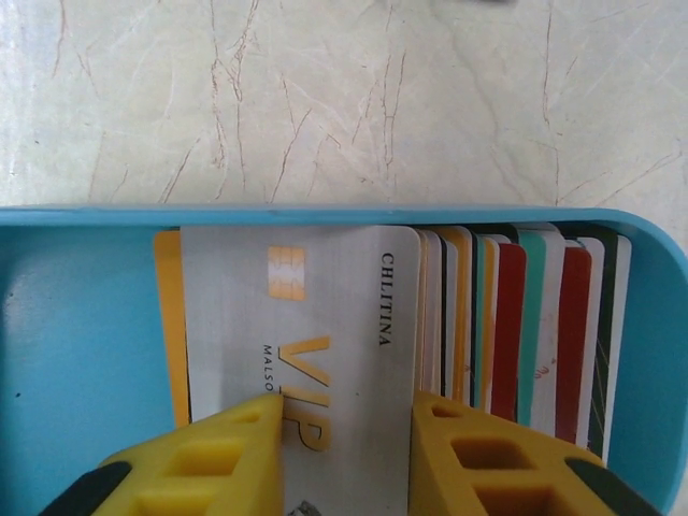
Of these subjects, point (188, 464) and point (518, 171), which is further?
point (518, 171)

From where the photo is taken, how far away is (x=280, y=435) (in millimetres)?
76

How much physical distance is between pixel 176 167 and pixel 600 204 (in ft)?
0.448

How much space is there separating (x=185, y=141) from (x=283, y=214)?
0.169 ft

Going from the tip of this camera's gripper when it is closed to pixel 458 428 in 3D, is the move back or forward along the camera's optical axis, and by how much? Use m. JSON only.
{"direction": "back", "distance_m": 0.020}

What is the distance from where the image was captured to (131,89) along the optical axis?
0.103 meters

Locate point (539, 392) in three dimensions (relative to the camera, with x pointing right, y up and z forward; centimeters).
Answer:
(4.7, -3.2, 9.9)

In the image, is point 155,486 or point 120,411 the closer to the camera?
point 155,486

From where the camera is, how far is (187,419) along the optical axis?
94 millimetres

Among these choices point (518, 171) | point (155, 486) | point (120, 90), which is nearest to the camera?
point (155, 486)

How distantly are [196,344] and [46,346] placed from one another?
4.5 cm

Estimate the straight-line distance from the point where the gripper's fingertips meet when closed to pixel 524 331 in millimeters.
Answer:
44

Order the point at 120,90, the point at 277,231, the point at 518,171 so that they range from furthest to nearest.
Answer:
the point at 518,171 → the point at 120,90 → the point at 277,231

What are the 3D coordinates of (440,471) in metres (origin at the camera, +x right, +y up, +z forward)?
(0.015, -0.031, 0.061)

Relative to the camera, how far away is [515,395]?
0.098 m

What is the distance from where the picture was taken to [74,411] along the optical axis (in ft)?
0.352

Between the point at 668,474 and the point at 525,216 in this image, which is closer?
the point at 525,216

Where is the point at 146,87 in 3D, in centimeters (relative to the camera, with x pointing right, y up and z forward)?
(-4.8, 4.2, 10.4)

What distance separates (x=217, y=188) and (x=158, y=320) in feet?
0.124

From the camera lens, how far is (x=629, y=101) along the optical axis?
0.140 metres

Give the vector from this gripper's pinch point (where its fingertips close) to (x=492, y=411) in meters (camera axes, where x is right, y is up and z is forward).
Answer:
(0.034, 0.000, 0.005)

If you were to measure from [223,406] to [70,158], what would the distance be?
0.070 m

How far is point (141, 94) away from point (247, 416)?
0.081m

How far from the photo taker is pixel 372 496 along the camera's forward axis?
0.083 metres

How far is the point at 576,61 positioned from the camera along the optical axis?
13.3 centimetres

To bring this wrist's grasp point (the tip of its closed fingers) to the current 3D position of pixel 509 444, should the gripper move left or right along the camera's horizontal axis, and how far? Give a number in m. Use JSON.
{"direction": "right", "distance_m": 0.027}

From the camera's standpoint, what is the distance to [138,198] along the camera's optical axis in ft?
0.351
